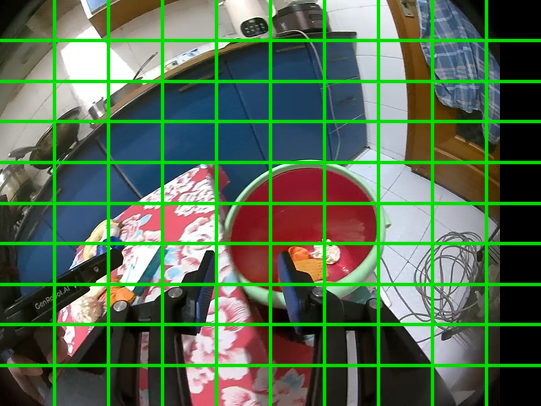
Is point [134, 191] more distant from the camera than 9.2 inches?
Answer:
Yes
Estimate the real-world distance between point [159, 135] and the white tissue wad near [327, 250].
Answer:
22.7 inches
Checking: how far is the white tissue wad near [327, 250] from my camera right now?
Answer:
16.9 inches
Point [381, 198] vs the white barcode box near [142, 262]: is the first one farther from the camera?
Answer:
Yes
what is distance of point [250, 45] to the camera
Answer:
18.6 inches
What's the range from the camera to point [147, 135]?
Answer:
19.7 inches
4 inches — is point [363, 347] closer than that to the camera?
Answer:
Yes
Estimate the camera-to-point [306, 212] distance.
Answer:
15.7 inches
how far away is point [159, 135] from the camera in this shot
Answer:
20.5 inches
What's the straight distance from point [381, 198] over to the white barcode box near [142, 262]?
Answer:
39.6 inches
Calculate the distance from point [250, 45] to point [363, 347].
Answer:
28.9 inches
